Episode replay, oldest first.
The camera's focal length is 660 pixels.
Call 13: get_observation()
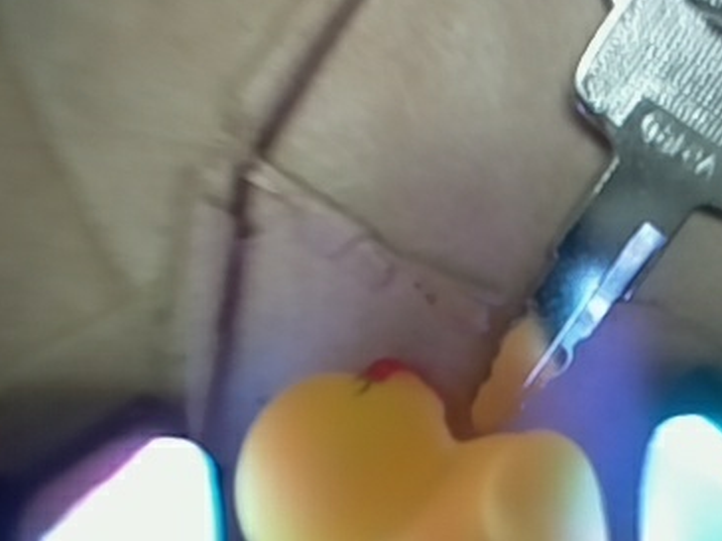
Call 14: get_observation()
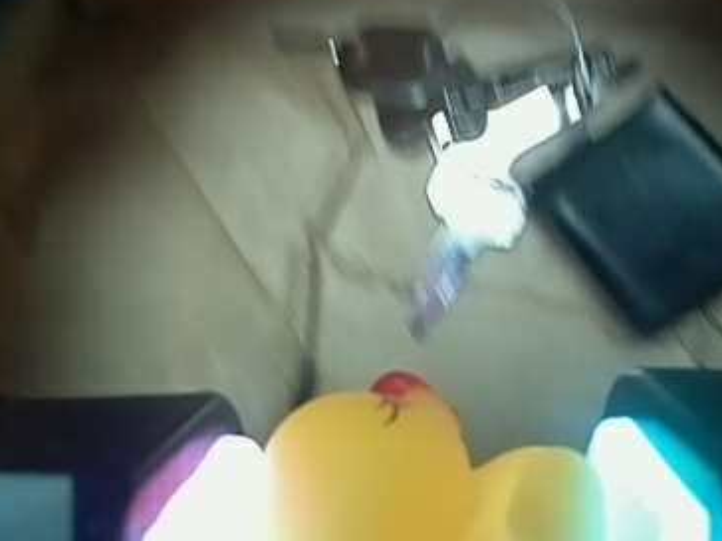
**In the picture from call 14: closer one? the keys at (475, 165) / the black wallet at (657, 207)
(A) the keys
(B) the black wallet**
(B) the black wallet

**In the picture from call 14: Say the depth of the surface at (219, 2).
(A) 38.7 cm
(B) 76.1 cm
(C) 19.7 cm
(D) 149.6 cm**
(C) 19.7 cm

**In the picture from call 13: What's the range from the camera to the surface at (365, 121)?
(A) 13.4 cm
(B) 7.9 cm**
(B) 7.9 cm

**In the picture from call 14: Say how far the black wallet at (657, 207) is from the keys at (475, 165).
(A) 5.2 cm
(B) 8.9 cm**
(A) 5.2 cm

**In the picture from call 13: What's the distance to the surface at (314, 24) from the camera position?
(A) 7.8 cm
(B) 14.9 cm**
(A) 7.8 cm

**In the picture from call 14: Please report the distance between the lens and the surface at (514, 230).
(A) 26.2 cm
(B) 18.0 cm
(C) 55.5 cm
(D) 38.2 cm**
(B) 18.0 cm

